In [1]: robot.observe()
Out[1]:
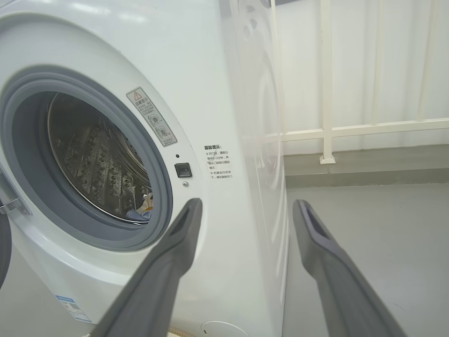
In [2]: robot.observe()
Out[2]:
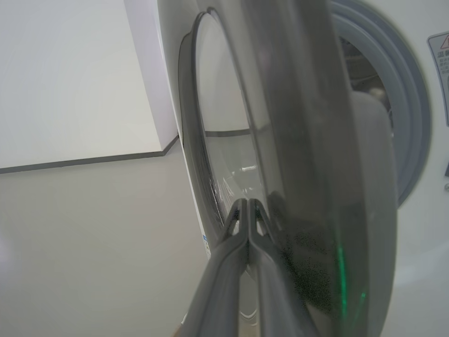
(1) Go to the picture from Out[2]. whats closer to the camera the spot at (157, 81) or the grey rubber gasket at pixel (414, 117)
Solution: grey rubber gasket at pixel (414, 117)
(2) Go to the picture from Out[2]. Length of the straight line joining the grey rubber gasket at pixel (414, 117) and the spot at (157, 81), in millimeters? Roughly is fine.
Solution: 1747
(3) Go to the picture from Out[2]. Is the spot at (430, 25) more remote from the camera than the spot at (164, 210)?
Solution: no
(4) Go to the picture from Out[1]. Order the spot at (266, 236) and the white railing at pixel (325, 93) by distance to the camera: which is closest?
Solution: spot at (266, 236)
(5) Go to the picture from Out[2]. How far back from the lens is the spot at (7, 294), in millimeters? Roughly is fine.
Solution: 713
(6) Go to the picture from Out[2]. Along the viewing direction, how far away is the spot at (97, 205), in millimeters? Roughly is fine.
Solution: 1180
